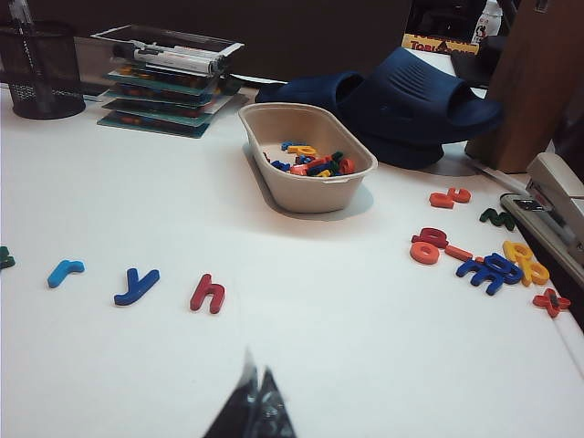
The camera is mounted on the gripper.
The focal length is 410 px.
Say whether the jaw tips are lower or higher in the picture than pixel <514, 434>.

The jaw tips are higher in the picture.

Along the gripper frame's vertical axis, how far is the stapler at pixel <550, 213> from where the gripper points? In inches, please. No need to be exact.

It's 5 inches down.

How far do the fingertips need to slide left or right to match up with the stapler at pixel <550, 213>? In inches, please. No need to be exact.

Roughly 10 inches right.

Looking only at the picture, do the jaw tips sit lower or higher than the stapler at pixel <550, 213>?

In the picture, the jaw tips appear lower than the stapler at pixel <550, 213>.

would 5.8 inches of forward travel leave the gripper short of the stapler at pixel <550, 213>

Yes.

